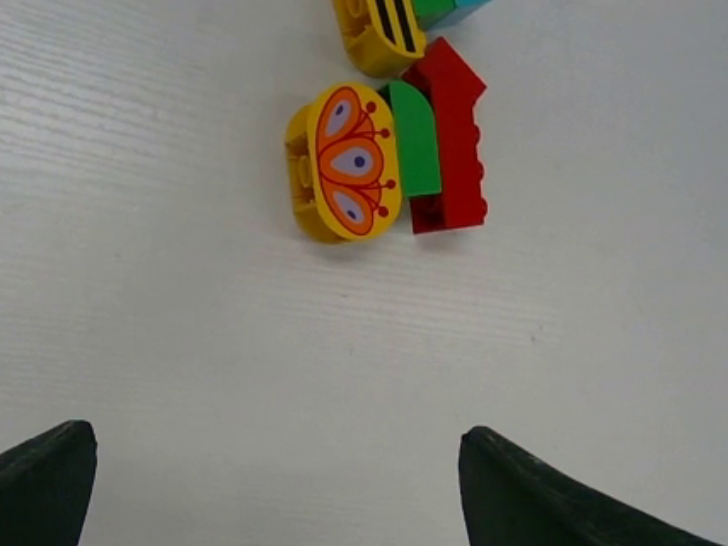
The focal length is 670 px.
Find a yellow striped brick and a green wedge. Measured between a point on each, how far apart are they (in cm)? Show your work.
Yellow striped brick: pixel (375, 2), depth ≈ 26.7 cm
Green wedge: pixel (413, 139), depth ≈ 27.8 cm
Difference across the image ≈ 5.4 cm
Depth difference = 27.8 - 26.7 = 1.1 cm
Total distance = sqrt(difference across the image^2 + depth difference^2) = sqrt(5.4^2 + 1.1^2) = 5.5 cm
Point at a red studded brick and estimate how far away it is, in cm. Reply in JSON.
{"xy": [454, 139], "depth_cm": 28.4}
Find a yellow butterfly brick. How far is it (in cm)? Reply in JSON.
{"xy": [341, 164], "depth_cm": 26.9}
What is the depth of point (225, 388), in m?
0.296
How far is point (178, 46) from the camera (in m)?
0.275
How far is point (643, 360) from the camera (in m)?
0.364
